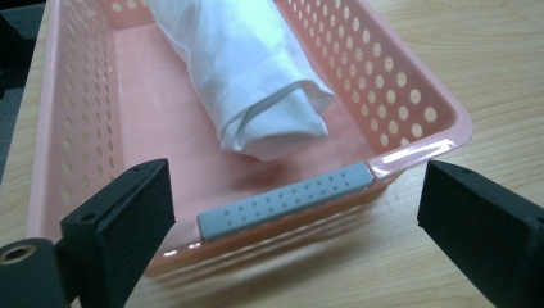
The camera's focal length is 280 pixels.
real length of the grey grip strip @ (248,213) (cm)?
Estimated 7.8cm.
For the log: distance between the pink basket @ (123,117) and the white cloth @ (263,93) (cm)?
14.7cm or so.
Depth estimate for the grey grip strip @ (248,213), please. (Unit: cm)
Estimated at 11.6cm.
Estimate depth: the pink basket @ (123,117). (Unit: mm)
About 244mm.
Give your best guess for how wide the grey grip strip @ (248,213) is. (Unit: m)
I'd put it at 0.011m.
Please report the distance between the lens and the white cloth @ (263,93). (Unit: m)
Somewhere near 0.167m.
